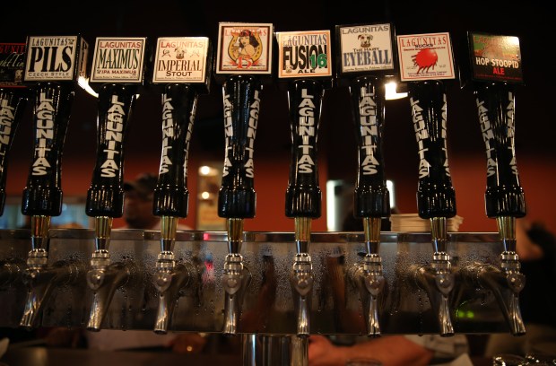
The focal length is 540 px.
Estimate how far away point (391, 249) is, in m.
0.789
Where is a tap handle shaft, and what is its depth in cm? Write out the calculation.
Location: (239, 146)
Endpoints: (236, 216), (243, 74)
Size in the image = sqrt((243 - 236)**2 + (216 - 74)**2) = 142 px
Actual size ~ 18.5 cm
Depth = focal length * actual size / size in the image = 540 * 18.5 / 142 = 70.4 cm
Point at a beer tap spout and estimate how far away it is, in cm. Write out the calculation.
Location: (302, 291)
Endpoints: (301, 252), (303, 335)
Size in the image = sqrt((303 - 301)**2 + (335 - 252)**2) = 83 px
Actual size ~ 10.2 cm
Depth = focal length * actual size / size in the image = 540 * 10.2 / 83 = 66.4 cm
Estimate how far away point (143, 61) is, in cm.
74.4
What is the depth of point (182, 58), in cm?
74.2
